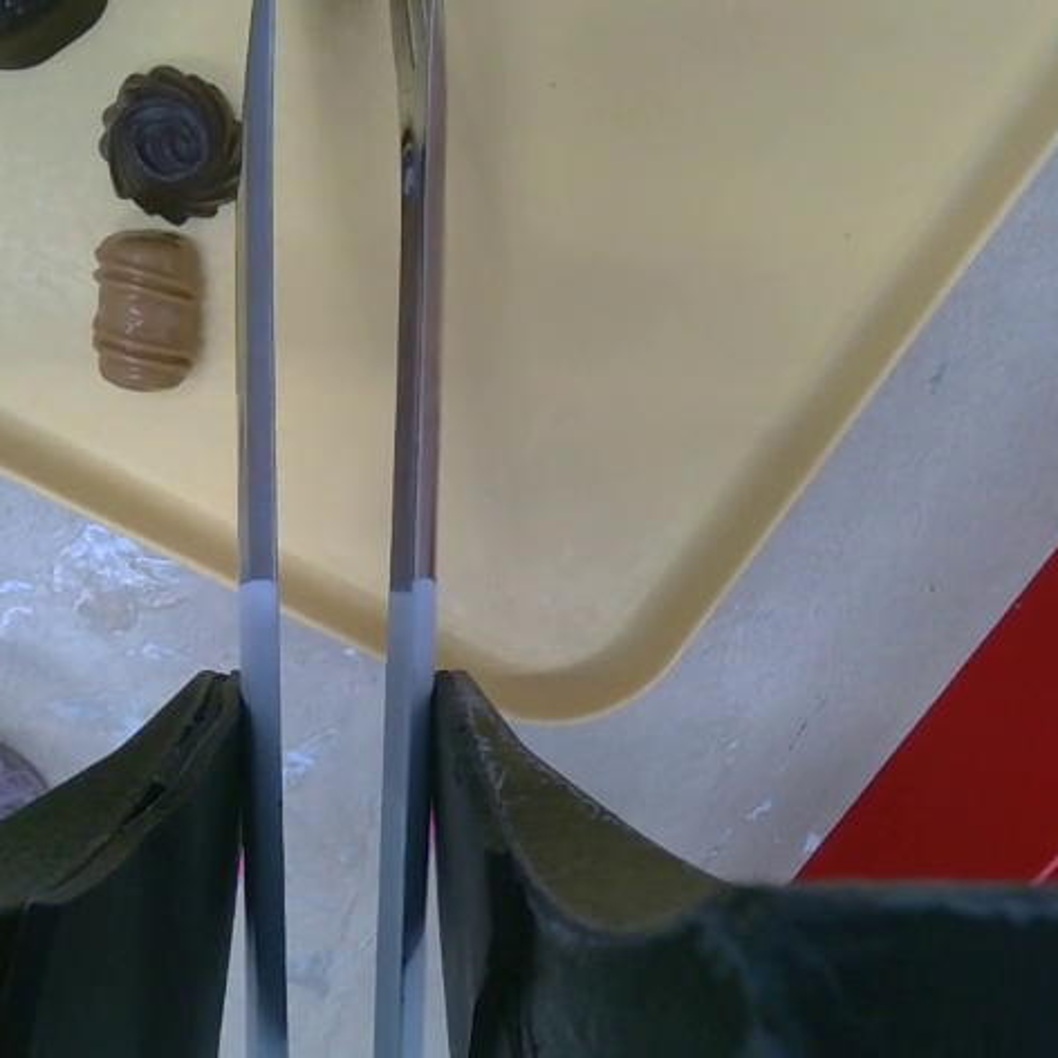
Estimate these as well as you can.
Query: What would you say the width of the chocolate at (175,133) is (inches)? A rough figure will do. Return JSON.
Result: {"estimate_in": 1}
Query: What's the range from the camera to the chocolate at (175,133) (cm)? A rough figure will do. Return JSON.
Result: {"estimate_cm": 18}
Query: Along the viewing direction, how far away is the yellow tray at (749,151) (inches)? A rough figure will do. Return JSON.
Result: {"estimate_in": 8}
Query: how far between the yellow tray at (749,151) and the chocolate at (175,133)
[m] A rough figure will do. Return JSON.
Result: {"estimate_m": 0.12}
